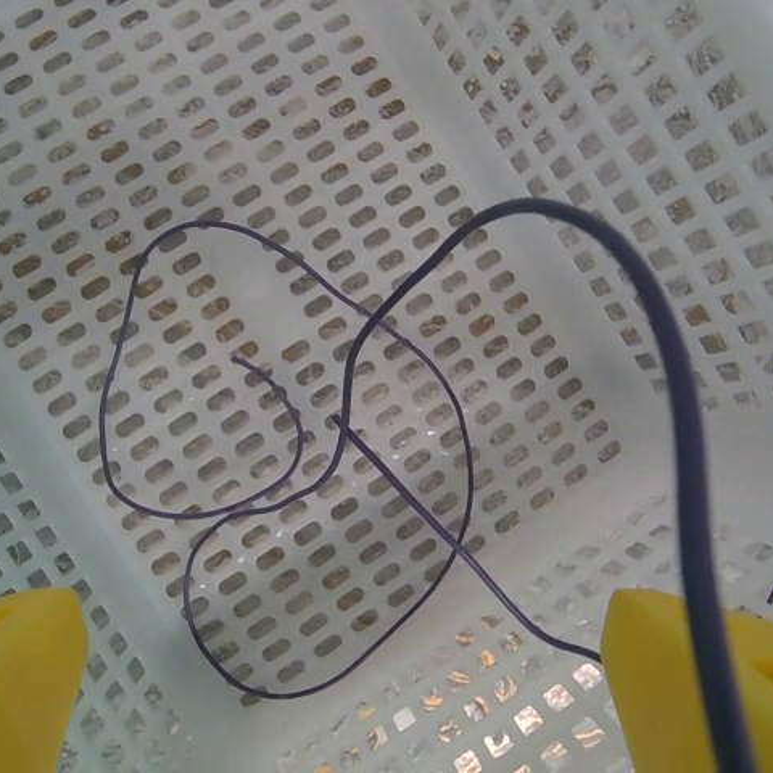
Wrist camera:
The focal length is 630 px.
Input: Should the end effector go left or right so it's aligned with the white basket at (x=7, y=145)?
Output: Left
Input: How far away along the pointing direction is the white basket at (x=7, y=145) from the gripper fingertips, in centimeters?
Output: 16.7 centimeters
